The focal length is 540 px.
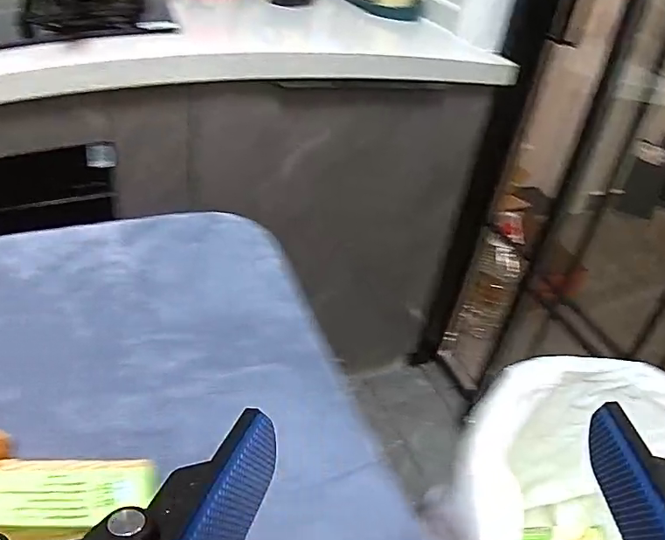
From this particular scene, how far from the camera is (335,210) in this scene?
911 mm

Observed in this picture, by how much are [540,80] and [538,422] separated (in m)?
0.72

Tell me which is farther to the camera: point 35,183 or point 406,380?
point 406,380

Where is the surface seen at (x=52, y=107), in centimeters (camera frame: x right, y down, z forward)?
(-37.2, -20.5, 61.4)

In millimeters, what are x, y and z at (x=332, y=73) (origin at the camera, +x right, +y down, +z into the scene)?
(-6, -277, 734)

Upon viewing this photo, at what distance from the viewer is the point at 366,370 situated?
1.27 metres

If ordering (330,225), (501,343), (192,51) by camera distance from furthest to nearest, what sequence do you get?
1. (501,343)
2. (330,225)
3. (192,51)

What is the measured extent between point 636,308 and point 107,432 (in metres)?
0.74

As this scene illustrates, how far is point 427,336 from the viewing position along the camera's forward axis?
49.93 inches

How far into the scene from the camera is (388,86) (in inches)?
31.16

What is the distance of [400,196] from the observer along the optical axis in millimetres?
949

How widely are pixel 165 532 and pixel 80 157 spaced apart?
705 mm

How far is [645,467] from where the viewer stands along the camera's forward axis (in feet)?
0.27

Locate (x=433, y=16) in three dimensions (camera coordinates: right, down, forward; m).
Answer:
(0.188, -0.511, 0.987)

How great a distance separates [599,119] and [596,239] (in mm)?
199

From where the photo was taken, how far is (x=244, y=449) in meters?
0.10

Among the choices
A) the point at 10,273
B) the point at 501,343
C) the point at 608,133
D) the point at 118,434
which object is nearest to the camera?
the point at 118,434

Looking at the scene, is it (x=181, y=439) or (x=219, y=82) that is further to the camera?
(x=219, y=82)

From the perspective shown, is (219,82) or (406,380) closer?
(219,82)

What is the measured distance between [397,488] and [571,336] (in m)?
0.70

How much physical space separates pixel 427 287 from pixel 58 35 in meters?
0.87

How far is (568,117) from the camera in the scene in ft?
2.86

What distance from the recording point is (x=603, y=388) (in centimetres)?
39.5
